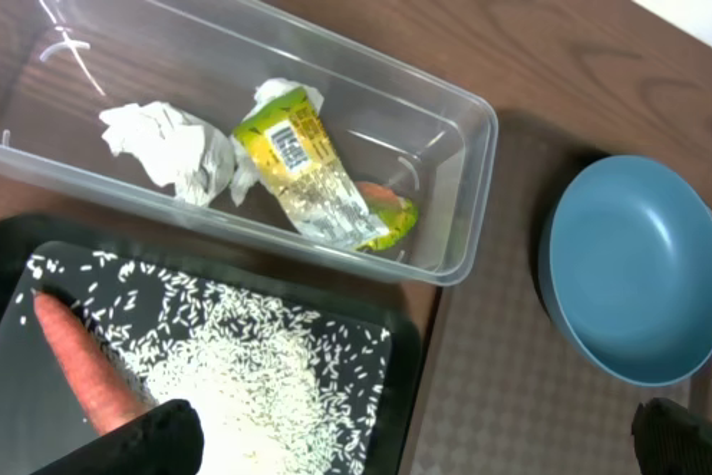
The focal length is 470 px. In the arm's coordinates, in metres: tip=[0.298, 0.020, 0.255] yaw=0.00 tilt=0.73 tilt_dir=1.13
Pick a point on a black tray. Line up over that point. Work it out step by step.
Black tray: at (15, 236)
Going straight down, the gripper lands at: (284, 369)
Gap right in the image ~ -0.171 m
Gap up in the image ~ 0.083 m
Image right, in the arm's axes = (cos(yaw), sin(yaw)) = (cos(0.00), sin(0.00)) = (1.000, 0.000)
Image up, in the arm's axes = (-sin(yaw), cos(yaw)) = (0.000, 1.000)
Move = gap right * image right + gap up * image up = -0.171 * (1.000, 0.000) + 0.083 * (0.000, 1.000) = (-0.171, 0.083) m
New position = tip + move = (0.298, 0.020) + (-0.171, 0.083) = (0.127, 0.103) m
Distance to move = sqrt((-0.171)**2 + 0.083**2) = 0.190 m
Already lined up (within 0.02 m)? 0.190 >= 0.02, so no
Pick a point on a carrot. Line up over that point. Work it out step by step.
Carrot: at (106, 399)
Going straight down, the gripper lands at: (284, 369)
Gap right in the image ~ -0.106 m
Gap up in the image ~ -0.017 m
Image right, in the arm's axes = (cos(yaw), sin(yaw)) = (cos(0.00), sin(0.00)) = (1.000, 0.000)
Image up, in the arm's axes = (-sin(yaw), cos(yaw)) = (0.000, 1.000)
Move = gap right * image right + gap up * image up = -0.106 * (1.000, 0.000) + (-0.017) * (0.000, 1.000) = (-0.106, -0.017) m
New position = tip + move = (0.298, 0.020) + (-0.106, -0.017) = (0.192, 0.003) m
Distance to move = sqrt((-0.106)**2 + (-0.017)**2) = 0.107 m
Already lined up (within 0.02 m)? 0.107 >= 0.02, so no
